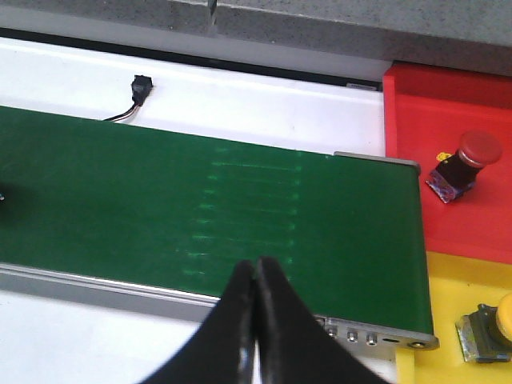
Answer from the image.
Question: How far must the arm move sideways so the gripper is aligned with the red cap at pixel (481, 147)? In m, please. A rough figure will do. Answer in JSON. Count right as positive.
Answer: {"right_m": 0.21}

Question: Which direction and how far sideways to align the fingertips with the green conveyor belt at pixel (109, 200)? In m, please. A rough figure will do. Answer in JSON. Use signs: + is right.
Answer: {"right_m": -0.12}

